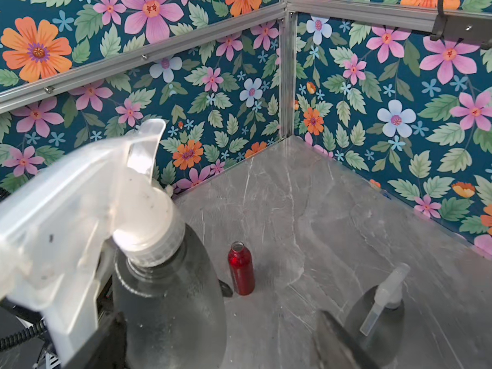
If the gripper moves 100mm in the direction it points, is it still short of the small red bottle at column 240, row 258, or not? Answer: yes
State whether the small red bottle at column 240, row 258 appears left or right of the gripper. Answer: Right, as far as I can tell.
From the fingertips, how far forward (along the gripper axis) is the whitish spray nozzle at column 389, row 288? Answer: The whitish spray nozzle at column 389, row 288: 19.0cm.
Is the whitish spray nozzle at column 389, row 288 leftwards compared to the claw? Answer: no
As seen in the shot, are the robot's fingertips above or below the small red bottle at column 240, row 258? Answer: In the shot, the robot's fingertips are below the small red bottle at column 240, row 258.
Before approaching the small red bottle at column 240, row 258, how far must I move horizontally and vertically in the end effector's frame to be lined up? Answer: Move the gripper 5.3cm to the right and 28.1cm down.
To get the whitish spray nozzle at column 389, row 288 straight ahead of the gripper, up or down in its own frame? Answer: Shift down.
